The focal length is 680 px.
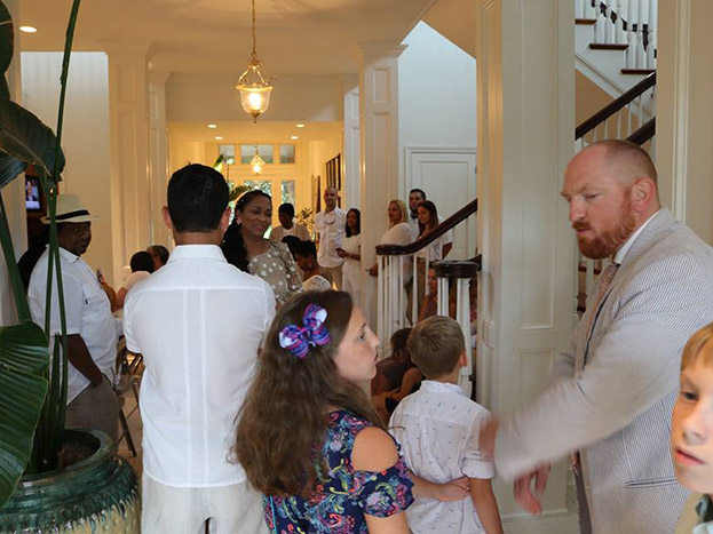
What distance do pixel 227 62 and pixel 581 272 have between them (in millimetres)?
5397

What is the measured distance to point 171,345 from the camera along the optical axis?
1707 millimetres

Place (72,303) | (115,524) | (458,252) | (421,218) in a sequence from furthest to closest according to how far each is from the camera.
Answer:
(458,252), (421,218), (72,303), (115,524)

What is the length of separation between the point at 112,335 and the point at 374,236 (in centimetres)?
464

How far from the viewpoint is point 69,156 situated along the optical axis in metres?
10.1

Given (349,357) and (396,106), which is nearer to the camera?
(349,357)

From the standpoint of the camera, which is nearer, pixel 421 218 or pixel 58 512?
pixel 58 512

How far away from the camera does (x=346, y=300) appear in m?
1.58

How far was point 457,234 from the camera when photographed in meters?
9.39

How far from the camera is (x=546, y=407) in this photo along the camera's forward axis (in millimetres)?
1503

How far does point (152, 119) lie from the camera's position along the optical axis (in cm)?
937

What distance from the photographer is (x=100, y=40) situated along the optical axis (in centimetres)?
695

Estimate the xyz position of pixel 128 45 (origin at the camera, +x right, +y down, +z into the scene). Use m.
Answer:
(-2.37, -2.31, 7.07)

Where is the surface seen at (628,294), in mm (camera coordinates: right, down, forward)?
(606, 61, 1529)

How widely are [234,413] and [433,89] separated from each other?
29.2ft

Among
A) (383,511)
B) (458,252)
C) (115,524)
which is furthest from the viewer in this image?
(458,252)

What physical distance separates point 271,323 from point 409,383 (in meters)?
2.00

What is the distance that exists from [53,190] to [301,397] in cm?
92

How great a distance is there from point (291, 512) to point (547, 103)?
2469 mm

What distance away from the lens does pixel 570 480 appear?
150 inches

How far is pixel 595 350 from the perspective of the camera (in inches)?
61.0

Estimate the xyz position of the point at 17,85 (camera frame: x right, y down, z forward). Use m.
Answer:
(-1.35, -0.73, 2.71)

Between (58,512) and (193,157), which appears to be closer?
(58,512)
